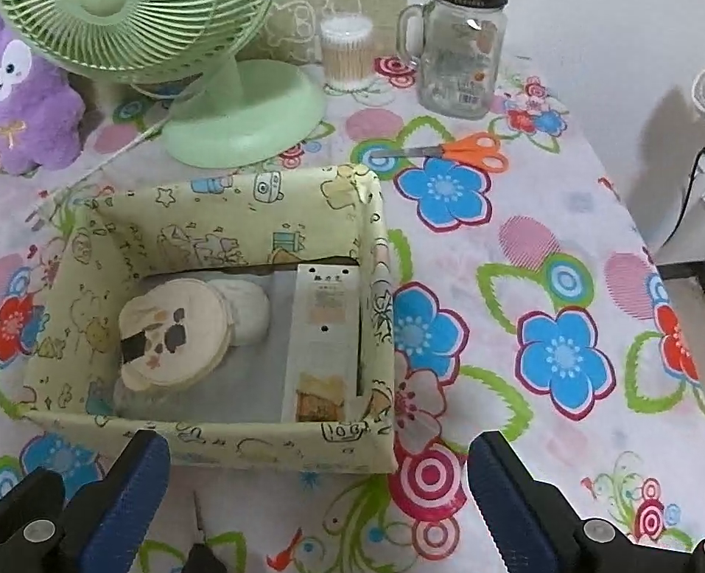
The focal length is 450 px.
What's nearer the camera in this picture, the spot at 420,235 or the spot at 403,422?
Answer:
Looks like the spot at 403,422.
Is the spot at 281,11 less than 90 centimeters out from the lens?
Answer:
Yes.
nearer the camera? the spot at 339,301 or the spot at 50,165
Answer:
The spot at 339,301, by the look of it.
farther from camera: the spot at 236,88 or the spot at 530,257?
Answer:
The spot at 236,88 is further.
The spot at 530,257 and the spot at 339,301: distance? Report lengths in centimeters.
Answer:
My estimate is 16.4 centimeters.
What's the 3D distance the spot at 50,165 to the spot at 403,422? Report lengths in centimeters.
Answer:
Somewhere around 47.3 centimeters.
